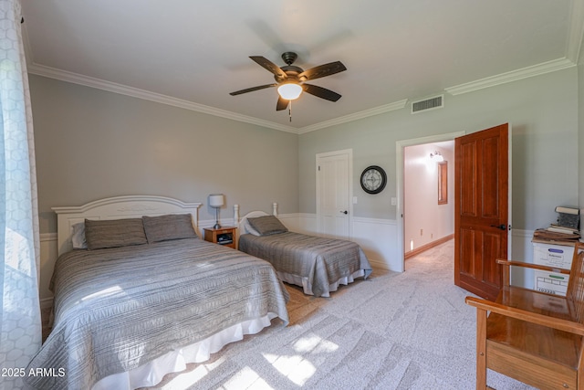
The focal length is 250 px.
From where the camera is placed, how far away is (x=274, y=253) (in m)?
3.59

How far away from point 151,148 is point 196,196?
0.96 m

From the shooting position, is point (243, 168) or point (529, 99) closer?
point (529, 99)

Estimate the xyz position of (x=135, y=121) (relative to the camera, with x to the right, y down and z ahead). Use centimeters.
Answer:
(-218, -102, 347)

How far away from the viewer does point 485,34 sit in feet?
7.32

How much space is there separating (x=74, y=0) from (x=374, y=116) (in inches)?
153

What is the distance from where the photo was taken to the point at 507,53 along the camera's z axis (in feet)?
8.35

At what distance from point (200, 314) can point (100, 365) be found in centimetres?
63

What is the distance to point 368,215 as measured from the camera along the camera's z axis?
4457mm

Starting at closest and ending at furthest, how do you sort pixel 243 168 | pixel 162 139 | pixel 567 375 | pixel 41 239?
pixel 567 375 → pixel 41 239 → pixel 162 139 → pixel 243 168

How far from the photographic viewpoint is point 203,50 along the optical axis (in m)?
2.47

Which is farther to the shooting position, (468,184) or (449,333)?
(468,184)

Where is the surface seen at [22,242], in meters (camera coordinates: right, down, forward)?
(-1.61, 0.28, 1.48)

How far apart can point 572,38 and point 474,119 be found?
1.11m

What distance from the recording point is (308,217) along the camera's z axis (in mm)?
5438

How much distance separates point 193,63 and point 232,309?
8.33ft

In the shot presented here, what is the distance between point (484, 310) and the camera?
4.55ft

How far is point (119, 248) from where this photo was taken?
9.34ft

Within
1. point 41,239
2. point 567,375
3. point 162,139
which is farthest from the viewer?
point 162,139

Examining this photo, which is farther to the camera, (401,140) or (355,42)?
(401,140)

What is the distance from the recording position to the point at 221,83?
10.4ft

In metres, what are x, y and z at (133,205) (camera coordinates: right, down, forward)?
(-2.16, 0.15, 3.39)

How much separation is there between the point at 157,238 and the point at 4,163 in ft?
6.22
